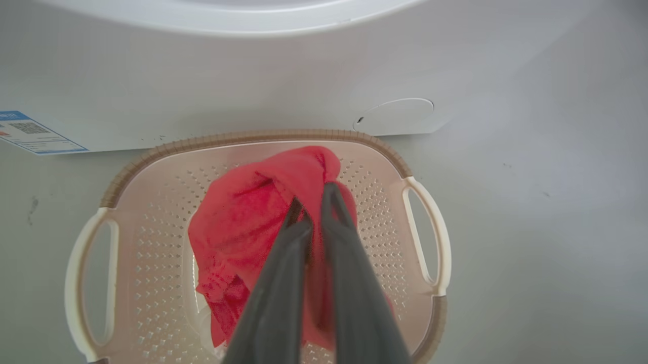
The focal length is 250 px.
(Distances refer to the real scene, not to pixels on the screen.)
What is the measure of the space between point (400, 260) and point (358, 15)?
0.827ft

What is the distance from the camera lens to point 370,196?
333 millimetres

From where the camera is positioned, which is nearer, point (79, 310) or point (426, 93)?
point (79, 310)

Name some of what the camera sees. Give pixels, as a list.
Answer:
- blue-edged sticker (38, 134)

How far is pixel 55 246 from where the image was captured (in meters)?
0.323

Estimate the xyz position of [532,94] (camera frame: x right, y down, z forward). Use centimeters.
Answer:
(49.0, -18.9, 55.9)

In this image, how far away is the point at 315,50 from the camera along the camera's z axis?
21.5 centimetres

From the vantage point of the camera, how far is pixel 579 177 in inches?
19.98

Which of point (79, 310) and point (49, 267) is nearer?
point (79, 310)

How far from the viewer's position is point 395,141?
461 mm

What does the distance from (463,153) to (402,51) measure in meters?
0.328

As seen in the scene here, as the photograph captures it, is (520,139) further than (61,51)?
Yes

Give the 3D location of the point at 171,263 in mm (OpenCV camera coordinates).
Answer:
(-187, 109, 307)

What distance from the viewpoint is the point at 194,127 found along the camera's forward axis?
1.031ft

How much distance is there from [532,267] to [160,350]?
56.7 cm

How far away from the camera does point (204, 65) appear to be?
8.56 inches

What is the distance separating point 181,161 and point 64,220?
24.2cm

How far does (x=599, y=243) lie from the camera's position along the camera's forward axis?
0.465m
